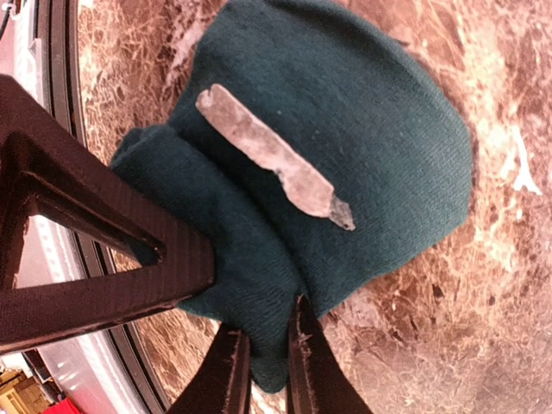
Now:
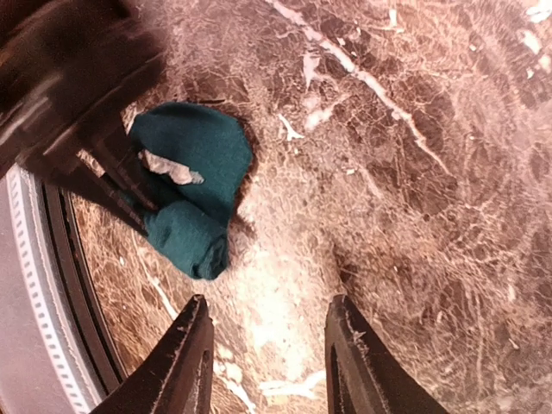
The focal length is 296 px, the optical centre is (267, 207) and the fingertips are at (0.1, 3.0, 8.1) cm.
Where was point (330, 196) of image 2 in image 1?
[529, 303]
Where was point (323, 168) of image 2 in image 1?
[542, 260]
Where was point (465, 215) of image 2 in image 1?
out of view
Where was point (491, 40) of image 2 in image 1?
out of view
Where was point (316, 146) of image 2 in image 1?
[550, 219]
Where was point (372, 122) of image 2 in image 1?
out of view
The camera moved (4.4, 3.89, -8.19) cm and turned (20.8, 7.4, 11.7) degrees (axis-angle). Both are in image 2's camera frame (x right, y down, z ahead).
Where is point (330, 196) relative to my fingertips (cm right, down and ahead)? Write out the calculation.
In image 1: (529, 303)
Lens distortion: too large to triangulate
Estimated depth ~ 13.9 cm
Right of the camera = (x - centre x) * depth / focal length = (330 - 267) * 13.9 / 296 = 3.0 cm
Down from the camera = (y - centre y) * depth / focal length = (196 - 207) * 13.9 / 296 = -0.5 cm
Offset = (right, down, depth) - fingertips = (3.0, -0.5, 13.9) - (0.1, 3.0, 8.1) = (2.9, -3.5, 5.8) cm
Would the fingertips close on that exact spot? no
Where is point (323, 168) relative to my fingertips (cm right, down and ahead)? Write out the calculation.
In image 1: (542, 260)
Lens distortion: too large to triangulate
Estimated depth ~ 14.0 cm
Right of the camera = (x - centre x) * depth / focal length = (323 - 267) * 14.0 / 296 = 2.6 cm
Down from the camera = (y - centre y) * depth / focal length = (168 - 207) * 14.0 / 296 = -1.8 cm
Offset = (right, down, depth) - fingertips = (2.6, -1.8, 14.0) - (0.1, 3.0, 8.1) = (2.5, -4.8, 5.9) cm
Would the fingertips close on that exact spot? no
